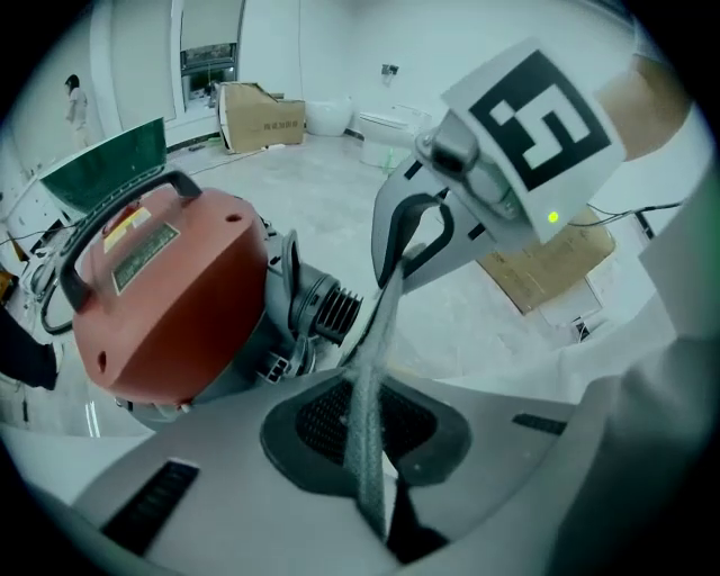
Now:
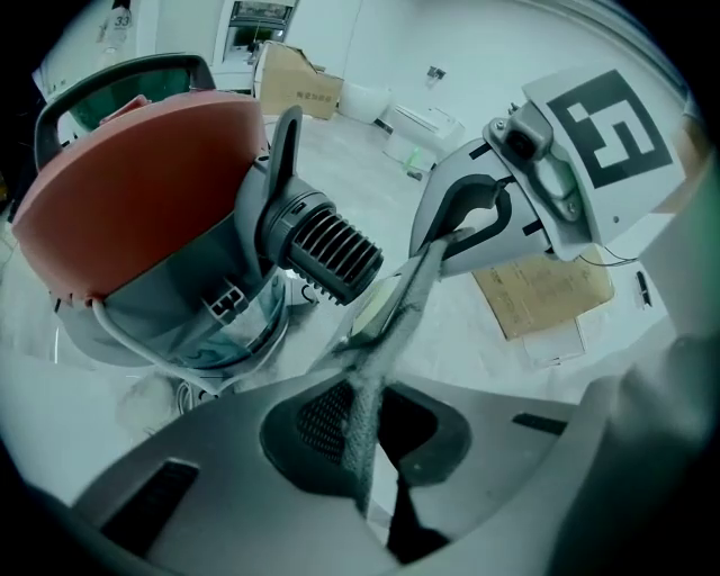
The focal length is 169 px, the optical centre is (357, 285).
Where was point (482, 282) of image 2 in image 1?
[486, 265]
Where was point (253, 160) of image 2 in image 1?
[267, 264]
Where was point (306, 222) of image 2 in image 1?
[322, 307]
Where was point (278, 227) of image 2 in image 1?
[304, 317]
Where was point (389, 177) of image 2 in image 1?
[372, 185]
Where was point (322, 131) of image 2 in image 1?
[297, 156]
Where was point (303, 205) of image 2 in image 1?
[317, 296]
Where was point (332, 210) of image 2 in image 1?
[338, 287]
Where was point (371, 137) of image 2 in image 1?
[345, 149]
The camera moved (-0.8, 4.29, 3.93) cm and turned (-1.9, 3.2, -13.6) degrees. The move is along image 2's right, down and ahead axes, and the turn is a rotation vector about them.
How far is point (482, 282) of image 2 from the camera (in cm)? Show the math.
Match in image 1: (486, 265)
Lens distortion: too large to triangulate
Estimated depth ≈ 85.1 cm
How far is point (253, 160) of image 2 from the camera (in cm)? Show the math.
Match in image 1: (267, 264)
Lens distortion: too large to triangulate
Estimated depth ≈ 8.9 cm
